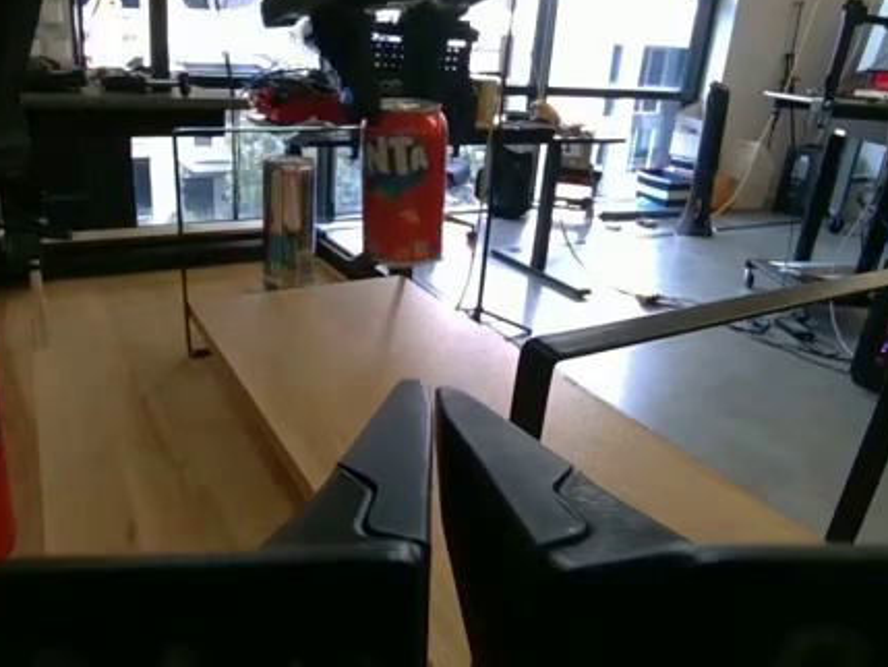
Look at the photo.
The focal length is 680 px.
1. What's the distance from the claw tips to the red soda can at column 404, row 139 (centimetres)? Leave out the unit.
41
